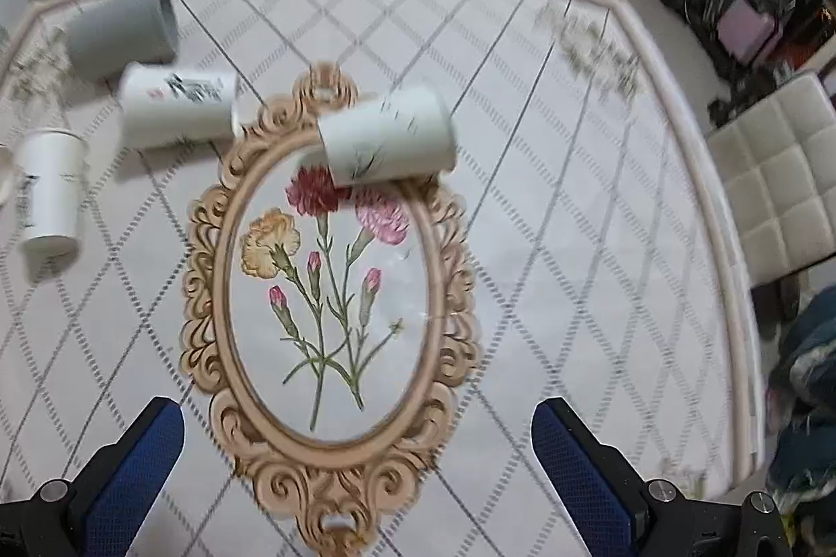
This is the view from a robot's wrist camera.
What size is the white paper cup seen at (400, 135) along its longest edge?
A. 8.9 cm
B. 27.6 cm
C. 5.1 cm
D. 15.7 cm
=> A
